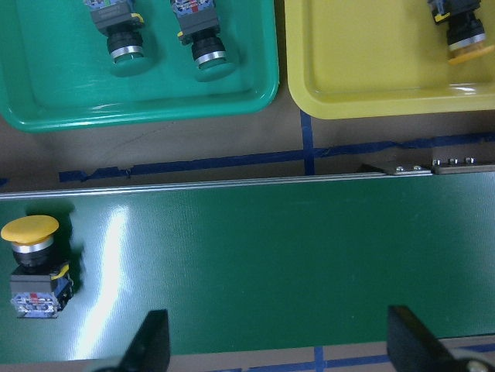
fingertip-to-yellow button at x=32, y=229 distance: 22 centimeters.
